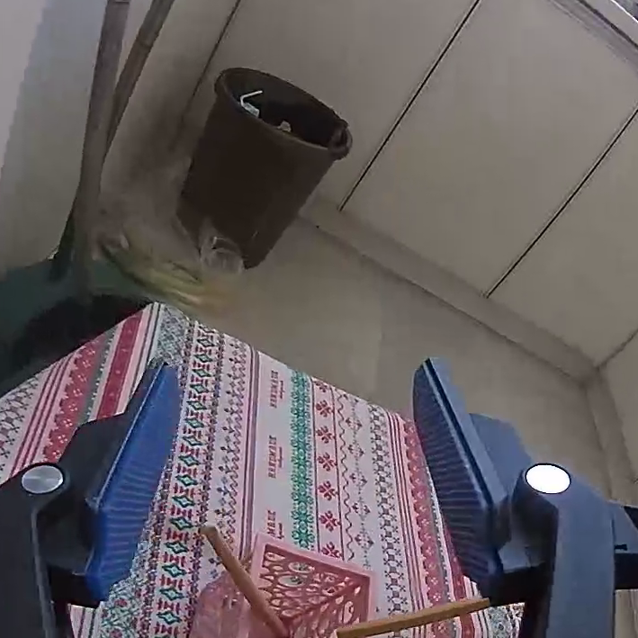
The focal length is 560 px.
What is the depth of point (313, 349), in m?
0.970
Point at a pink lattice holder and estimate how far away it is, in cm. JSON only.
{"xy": [319, 593], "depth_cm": 28.5}
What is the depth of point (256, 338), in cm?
91.8
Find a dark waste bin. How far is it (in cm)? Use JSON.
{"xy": [254, 175], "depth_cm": 90.3}
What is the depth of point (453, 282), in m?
1.260
